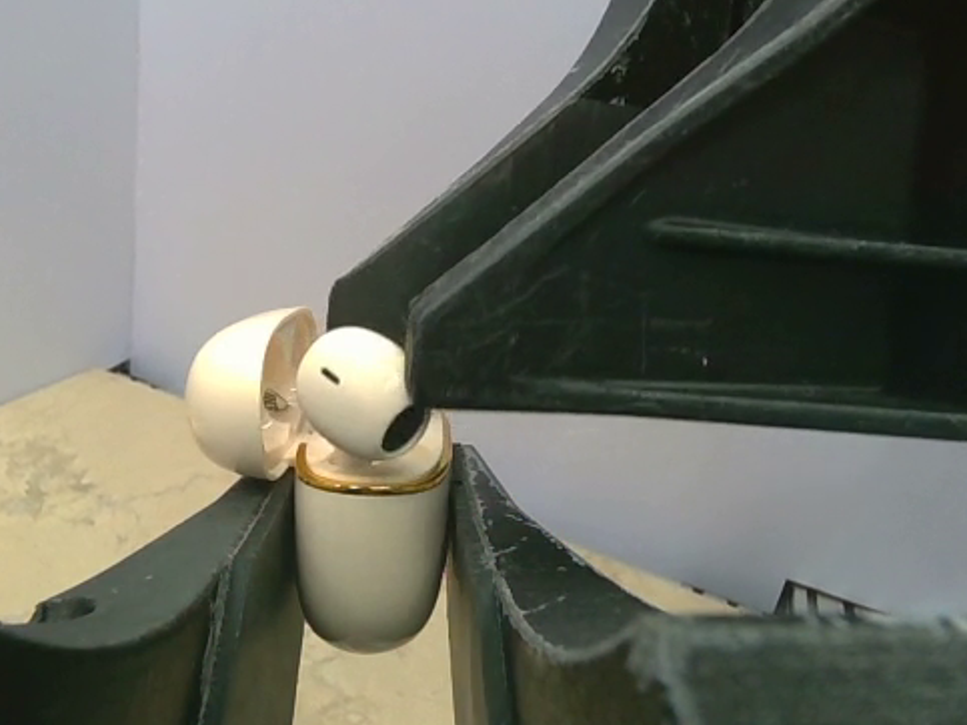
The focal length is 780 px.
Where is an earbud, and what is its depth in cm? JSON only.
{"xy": [353, 393], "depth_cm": 10.0}
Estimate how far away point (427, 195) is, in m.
0.72
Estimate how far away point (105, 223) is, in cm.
82.6
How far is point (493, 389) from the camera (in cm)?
9.5
